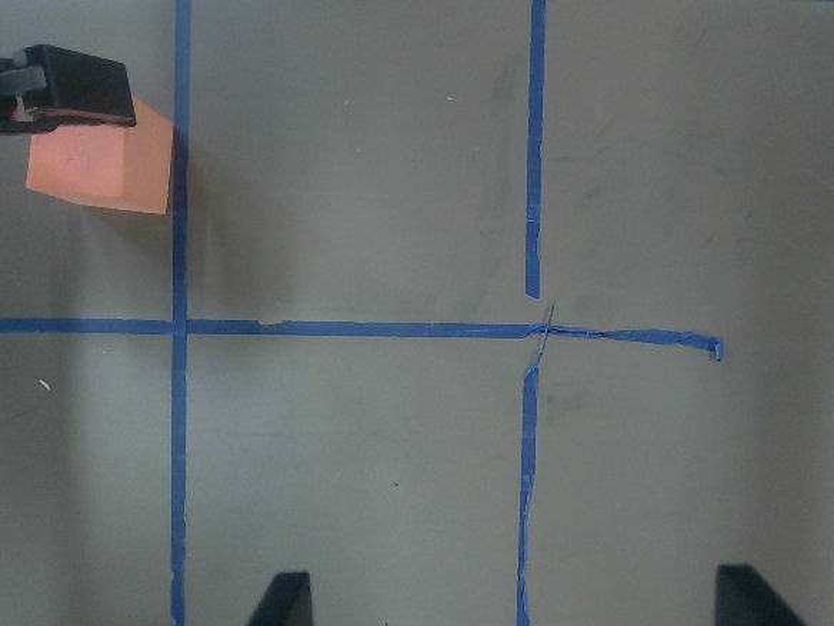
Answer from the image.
Tool tip moves 100 mm along its heading. Still short of the orange block afterwards?
A) Yes
B) No
Answer: A) Yes
Sideways move to line up with the orange block, please.
A) 219 mm to the left
B) 219 mm to the right
Answer: A) 219 mm to the left
Relative to the claw's center line in the wrist camera, how far up or down is the orange block?
A) 135 mm up
B) 135 mm down
Answer: A) 135 mm up
